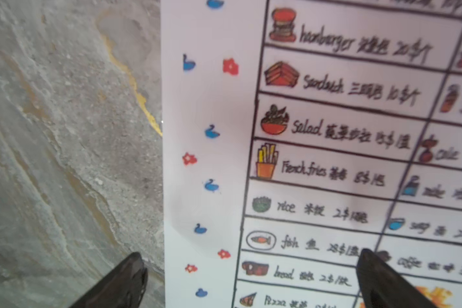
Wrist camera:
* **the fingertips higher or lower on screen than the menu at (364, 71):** lower
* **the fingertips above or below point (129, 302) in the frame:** above
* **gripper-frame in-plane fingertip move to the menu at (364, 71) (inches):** 1.7 to the right, then 2.8 up
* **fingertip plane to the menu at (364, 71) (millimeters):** 24
